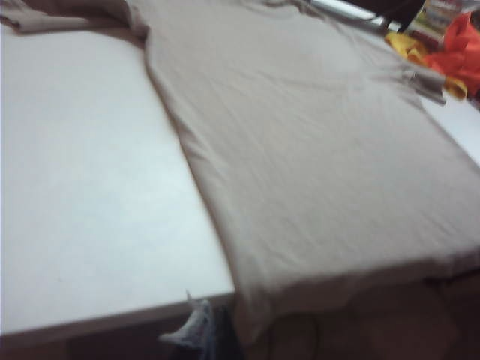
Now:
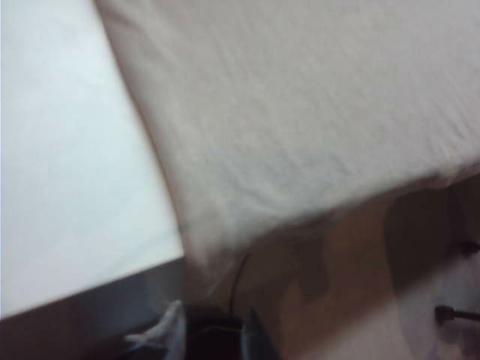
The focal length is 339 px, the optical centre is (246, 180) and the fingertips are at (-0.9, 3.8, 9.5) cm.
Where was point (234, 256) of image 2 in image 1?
[269, 299]
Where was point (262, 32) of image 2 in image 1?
[280, 164]
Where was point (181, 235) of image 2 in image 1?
[233, 277]
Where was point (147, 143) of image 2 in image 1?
[211, 219]
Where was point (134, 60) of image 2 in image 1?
[204, 176]
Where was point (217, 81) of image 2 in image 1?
[252, 189]
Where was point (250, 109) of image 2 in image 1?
[275, 206]
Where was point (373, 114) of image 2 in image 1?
[367, 214]
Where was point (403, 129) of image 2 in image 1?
[394, 225]
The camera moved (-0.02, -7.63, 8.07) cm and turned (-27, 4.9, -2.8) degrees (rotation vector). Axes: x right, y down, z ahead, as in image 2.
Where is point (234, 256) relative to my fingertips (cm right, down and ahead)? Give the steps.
Match in image 1: (269, 299)
Lens distortion: small
With the camera's turn undone = (269, 299) rotated by (27, -4.9, 2.8) degrees = (237, 135)
Parallax in y = 135 - 256 = -121 px
Pixels from centre = 135 - 180 = -45 px
Depth = (focal length * move down - pixels from centre * move ahead) / parallax = (339 * (-7.63) - (-45) * 8.07) / (-121) = (-2586.57 - (-363.15)) / (-121) = -2223.42 / (-121) = 18.4 cm
Right of the camera = (x - centre x) * depth / focal length = (234 - 246) * 18.4 / 339 = -0.7 cm
Down from the camera = (y - centre y) * depth / focal length = (256 - 180) * 18.4 / 339 = 4.1 cm
From the fingertips = (right, down, depth) - fingertips = (-0.7, 4.1, 18.4) - (-0.9, 3.8, 9.5) = (0.2, 0.3, 8.9) cm
Between the fingers? no
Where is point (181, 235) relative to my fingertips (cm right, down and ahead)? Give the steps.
Match in image 1: (233, 277)
Lens distortion: small
With the camera's turn undone = (233, 277) rotated by (27, -4.9, 2.8) degrees = (203, 113)
Parallax in y = 113 - 235 = -122 px
Pixels from centre = 113 - 180 = -67 px
Depth = (focal length * move down - pixels from centre * move ahead) / parallax = (339 * (-7.63) - (-67) * 8.07) / (-122) = (-2586.57 - (-540.69)) / (-122) = -2045.88 / (-122) = 16.8 cm
Right of the camera = (x - centre x) * depth / focal length = (181 - 246) * 16.8 / 339 = -3.2 cm
Down from the camera = (y - centre y) * depth / focal length = (235 - 180) * 16.8 / 339 = 2.7 cm
From the fingertips = (right, down, depth) - fingertips = (-3.2, 2.7, 16.8) - (-0.9, 3.8, 9.5) = (-2.3, -1.1, 7.3) cm
Between the fingers? no
